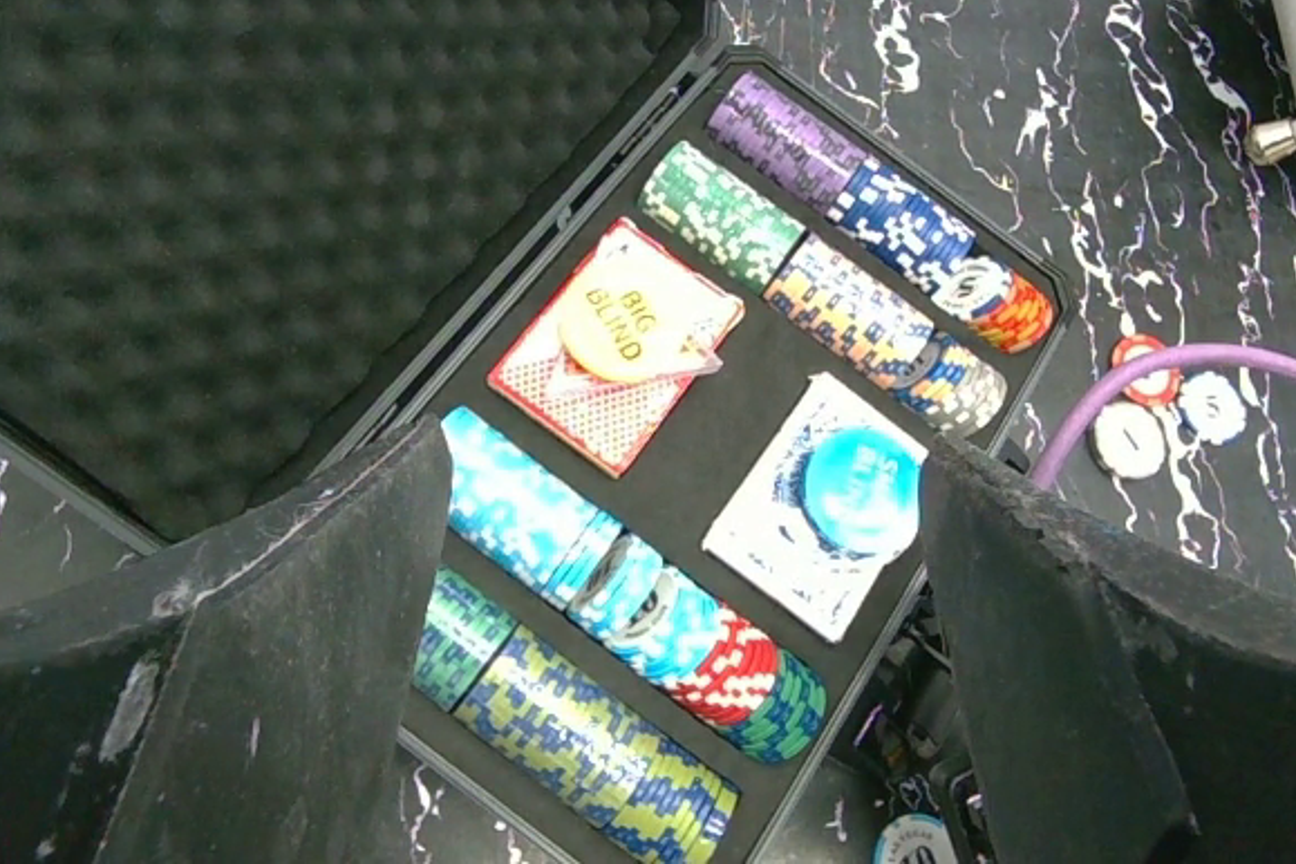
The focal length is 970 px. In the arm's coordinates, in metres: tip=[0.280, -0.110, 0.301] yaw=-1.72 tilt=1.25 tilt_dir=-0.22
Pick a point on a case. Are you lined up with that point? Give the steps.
Case: pixel (224, 113)
Spot straight below the gripper: (545, 596)
Offset right in the picture: about -0.125 m
Offset up in the picture: about 0.155 m
Picture right, in the arm's axes = (cos(yaw), sin(yaw)) = (cos(-1.72), sin(-1.72)) = (-0.149, -0.989)
Picture up, in the arm's axes = (-sin(yaw), cos(yaw)) = (0.989, -0.149)
Move = offset right * picture right + offset up * picture up = -0.125 * (-0.149, -0.989) + 0.155 * (0.989, -0.149) = (0.172, 0.101) m
New position = tip + move = (0.280, -0.110) + (0.172, 0.101) = (0.452, -0.009) m
Length of the move = sqrt(0.172^2 + 0.101^2) = 0.199 m
Lined up (within 0.02 m)? 0.199 >= 0.02, so no
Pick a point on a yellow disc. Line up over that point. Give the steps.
Yellow disc: pixel (627, 314)
Spot straight below the gripper: (545, 596)
Offset right in the picture: about 0.024 m
Offset up in the picture: about 0.107 m
Picture right, in the arm's axes = (cos(yaw), sin(yaw)) = (cos(-1.72), sin(-1.72)) = (-0.149, -0.989)
Picture up, in the arm's axes = (-sin(yaw), cos(yaw)) = (0.989, -0.149)
Move = offset right * picture right + offset up * picture up = 0.024 * (-0.149, -0.989) + 0.107 * (0.989, -0.149) = (0.102, -0.040) m
New position = tip + move = (0.280, -0.110) + (0.102, -0.040) = (0.382, -0.150) m
Length of the move = sqrt(0.102^2 + (-0.040)^2) = 0.110 m
Lined up to begin with (within 0.02 m)? 0.110 >= 0.02, so no
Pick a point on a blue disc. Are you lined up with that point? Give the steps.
Blue disc: pixel (865, 473)
Spot straight below the gripper: (545, 596)
Offset right in the picture: about 0.120 m
Offset up in the picture: about 0.049 m
Picture right, in the arm's axes = (cos(yaw), sin(yaw)) = (cos(-1.72), sin(-1.72)) = (-0.149, -0.989)
Picture up, in the arm's axes = (-sin(yaw), cos(yaw)) = (0.989, -0.149)
Move = offset right * picture right + offset up * picture up = 0.120 * (-0.149, -0.989) + 0.049 * (0.989, -0.149) = (0.031, -0.126) m
New position = tip + move = (0.280, -0.110) + (0.031, -0.126) = (0.311, -0.236) m
Length of the move = sqrt(0.031^2 + (-0.126)^2) = 0.130 m
Lined up (within 0.02 m)? 0.130 >= 0.02, so no
